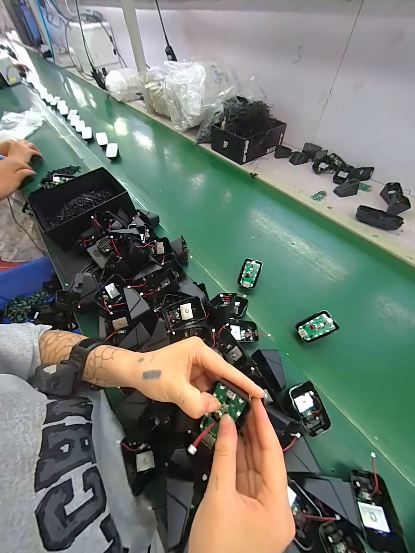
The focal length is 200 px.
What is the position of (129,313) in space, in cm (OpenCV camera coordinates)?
(-14.0, 6.7, 36.0)

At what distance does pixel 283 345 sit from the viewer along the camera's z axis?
39.6 cm

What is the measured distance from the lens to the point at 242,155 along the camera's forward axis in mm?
787

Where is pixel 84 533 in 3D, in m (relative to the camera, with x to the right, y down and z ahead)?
(-0.101, 0.212, 0.165)

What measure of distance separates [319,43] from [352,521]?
1264 millimetres

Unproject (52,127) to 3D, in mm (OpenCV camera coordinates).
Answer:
(-836, -805, 1080)

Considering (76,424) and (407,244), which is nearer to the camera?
(76,424)

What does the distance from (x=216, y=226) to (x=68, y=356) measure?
58.4 cm

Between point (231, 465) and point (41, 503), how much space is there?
0.154 metres

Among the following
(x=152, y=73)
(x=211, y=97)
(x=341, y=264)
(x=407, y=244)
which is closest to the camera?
(x=407, y=244)

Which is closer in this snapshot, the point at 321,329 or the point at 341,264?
the point at 321,329

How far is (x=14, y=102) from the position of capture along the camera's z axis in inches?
56.67

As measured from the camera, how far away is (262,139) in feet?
2.583

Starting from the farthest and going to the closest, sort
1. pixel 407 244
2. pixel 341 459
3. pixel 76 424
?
pixel 407 244
pixel 341 459
pixel 76 424

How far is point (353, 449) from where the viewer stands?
306mm

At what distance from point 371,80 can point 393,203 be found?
0.388m

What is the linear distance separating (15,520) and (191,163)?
3.147ft

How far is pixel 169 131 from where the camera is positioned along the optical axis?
38.44 inches

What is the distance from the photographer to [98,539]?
0.560ft

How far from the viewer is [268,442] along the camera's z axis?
0.587 ft

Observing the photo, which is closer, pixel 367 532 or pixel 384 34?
pixel 367 532

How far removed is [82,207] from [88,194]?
0.210 feet

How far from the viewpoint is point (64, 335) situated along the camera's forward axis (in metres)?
0.305
